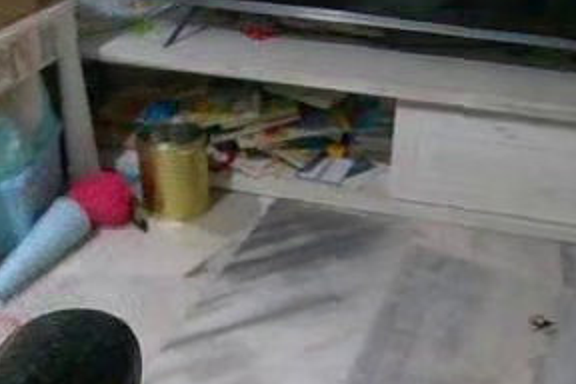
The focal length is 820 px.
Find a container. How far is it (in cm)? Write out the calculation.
Location: (173, 147)
Edge pixels: (174, 125), (174, 219)
Apparent span = 219 - 125 = 94 px
Real span ~ 18.4 cm
Depth = focal length * real span / apparent span = 820 * 18.4 / 94 = 160.5 cm
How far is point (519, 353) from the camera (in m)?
1.321
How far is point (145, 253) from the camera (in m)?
1.518
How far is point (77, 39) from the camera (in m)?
1.551
